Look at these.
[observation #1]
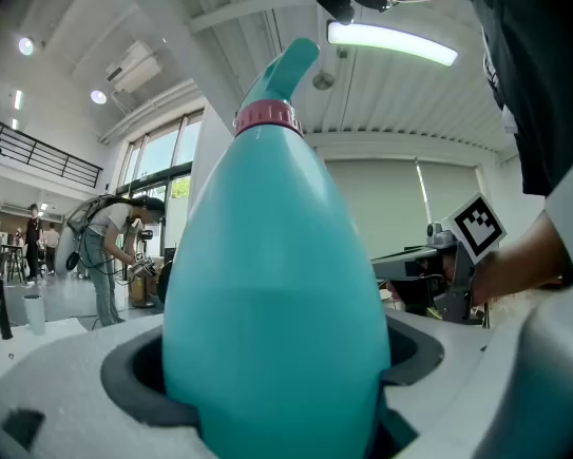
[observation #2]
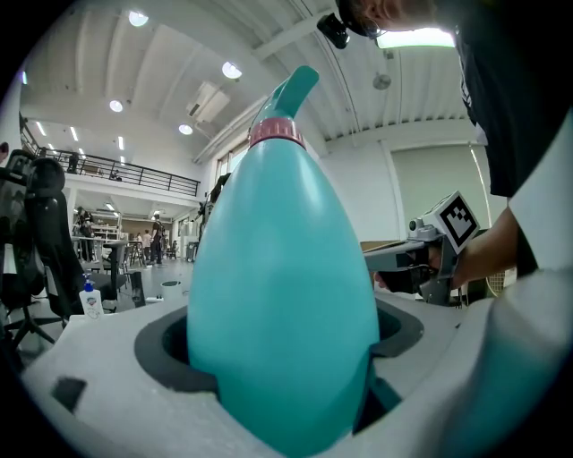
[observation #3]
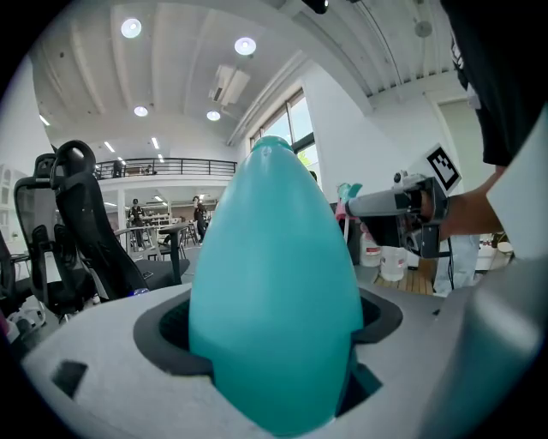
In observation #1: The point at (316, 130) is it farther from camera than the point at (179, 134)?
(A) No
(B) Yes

(A)

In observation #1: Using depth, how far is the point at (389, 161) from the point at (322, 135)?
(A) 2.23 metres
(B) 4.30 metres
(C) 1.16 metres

(C)

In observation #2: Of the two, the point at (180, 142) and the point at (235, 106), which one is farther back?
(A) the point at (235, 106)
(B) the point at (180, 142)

(B)

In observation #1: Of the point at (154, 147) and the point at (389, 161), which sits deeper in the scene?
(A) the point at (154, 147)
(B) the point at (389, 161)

(A)

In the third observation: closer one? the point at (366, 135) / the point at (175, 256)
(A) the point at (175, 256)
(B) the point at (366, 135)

(A)

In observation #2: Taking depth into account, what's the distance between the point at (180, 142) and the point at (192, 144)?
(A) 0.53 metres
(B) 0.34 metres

(A)

